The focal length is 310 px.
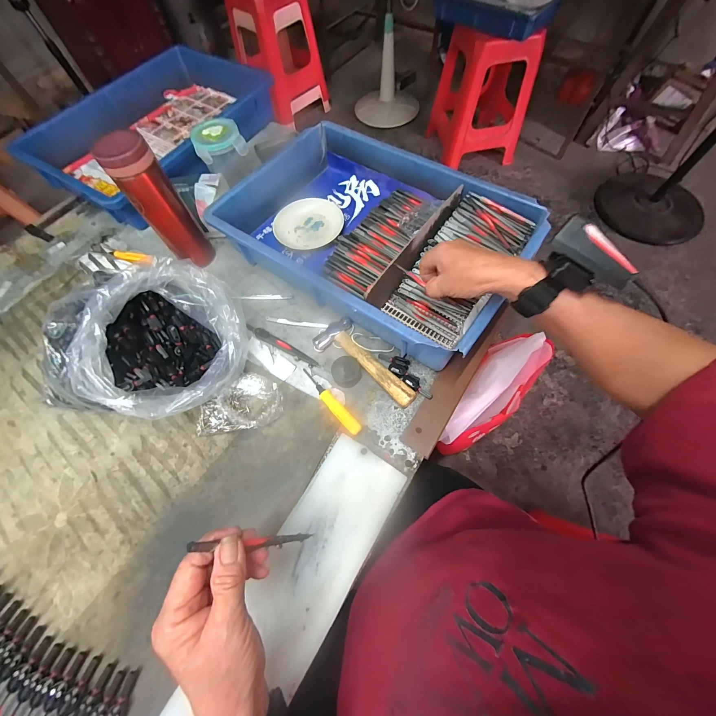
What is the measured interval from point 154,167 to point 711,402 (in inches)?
23.46

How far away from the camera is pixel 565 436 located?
1023mm

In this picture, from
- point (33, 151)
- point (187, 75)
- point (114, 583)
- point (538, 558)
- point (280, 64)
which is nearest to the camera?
point (538, 558)

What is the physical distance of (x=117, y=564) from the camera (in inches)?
13.25

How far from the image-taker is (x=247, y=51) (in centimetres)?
155.9

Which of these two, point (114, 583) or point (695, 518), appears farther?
point (114, 583)

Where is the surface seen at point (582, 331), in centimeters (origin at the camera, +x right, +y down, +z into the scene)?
(20.2, -2.4, 27.5)

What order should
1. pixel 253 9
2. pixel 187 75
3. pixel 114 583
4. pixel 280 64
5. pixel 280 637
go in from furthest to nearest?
pixel 280 64 > pixel 253 9 > pixel 187 75 > pixel 114 583 > pixel 280 637

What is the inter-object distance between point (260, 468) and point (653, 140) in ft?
7.970

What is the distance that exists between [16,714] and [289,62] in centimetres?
242.9

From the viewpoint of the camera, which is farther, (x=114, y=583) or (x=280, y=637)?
(x=114, y=583)

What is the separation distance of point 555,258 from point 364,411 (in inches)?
10.28

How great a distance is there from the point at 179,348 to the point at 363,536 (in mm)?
335

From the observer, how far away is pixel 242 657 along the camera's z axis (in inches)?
7.73

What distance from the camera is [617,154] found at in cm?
161.3

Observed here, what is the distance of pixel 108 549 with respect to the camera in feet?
1.126

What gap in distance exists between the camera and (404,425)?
383 millimetres

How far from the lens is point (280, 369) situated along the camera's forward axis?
42.7 centimetres

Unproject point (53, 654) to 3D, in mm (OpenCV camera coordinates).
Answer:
(-299, 292, 301)

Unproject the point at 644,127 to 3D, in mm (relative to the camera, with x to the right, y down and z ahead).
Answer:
(1497, -1206, 1599)

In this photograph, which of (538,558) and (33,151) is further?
(33,151)

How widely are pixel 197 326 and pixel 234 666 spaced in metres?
0.358

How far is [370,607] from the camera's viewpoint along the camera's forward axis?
329 mm
